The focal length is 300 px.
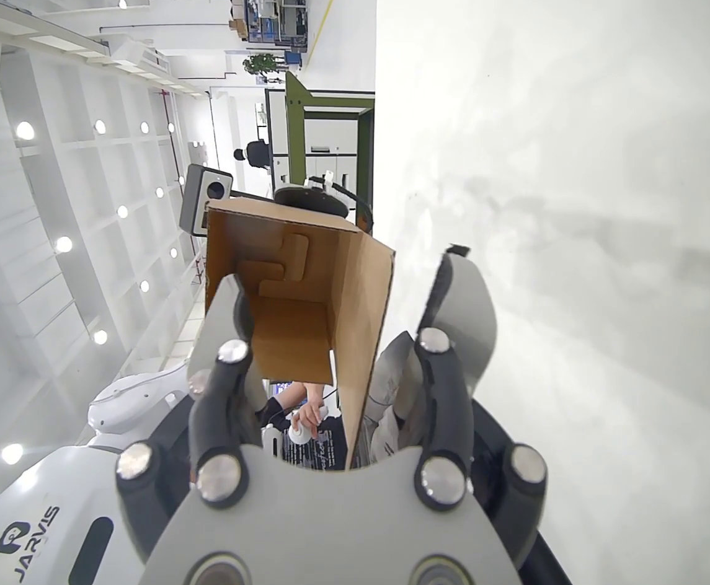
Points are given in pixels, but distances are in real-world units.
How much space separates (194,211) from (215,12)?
17.199 ft

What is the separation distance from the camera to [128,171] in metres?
4.565

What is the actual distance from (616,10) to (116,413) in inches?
28.26

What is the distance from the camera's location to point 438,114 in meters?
0.353

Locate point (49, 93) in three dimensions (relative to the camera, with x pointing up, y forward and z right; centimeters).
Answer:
(254.0, 315.4, -394.7)

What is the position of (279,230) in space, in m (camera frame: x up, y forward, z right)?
(0.044, 0.201, -0.053)

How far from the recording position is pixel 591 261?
200 millimetres

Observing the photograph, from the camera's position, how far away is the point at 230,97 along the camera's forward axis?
5074 mm

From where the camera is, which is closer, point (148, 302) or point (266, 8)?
point (266, 8)

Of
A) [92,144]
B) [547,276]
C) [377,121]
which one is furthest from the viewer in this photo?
[92,144]

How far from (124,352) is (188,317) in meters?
1.656

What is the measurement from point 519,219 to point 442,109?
18.5 cm

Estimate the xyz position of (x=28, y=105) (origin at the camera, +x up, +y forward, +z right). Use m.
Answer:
(2.315, 3.015, -4.085)

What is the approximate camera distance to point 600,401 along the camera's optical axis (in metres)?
0.206

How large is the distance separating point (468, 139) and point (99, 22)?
18.682ft

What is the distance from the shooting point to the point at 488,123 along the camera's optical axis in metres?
0.276

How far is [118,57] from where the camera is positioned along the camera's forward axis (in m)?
3.467

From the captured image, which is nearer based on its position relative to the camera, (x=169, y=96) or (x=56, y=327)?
(x=56, y=327)

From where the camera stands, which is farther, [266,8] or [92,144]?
[92,144]

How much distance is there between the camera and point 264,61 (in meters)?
4.028

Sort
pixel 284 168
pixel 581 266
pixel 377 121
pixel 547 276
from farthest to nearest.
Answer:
pixel 284 168
pixel 377 121
pixel 547 276
pixel 581 266

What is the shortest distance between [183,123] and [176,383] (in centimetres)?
677.8

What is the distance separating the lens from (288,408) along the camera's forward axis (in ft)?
3.058
